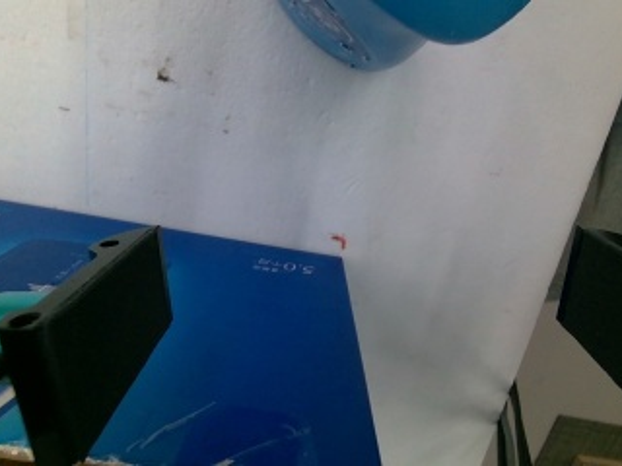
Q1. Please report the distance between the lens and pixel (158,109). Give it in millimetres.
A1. 236 millimetres

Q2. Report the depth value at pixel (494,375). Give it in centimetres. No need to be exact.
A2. 30 centimetres

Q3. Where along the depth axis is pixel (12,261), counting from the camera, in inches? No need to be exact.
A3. 7 inches

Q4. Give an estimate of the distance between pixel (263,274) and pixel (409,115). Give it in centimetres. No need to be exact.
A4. 12 centimetres

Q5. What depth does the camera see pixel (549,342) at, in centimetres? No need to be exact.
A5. 108 centimetres

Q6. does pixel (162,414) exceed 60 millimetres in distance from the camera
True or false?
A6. true

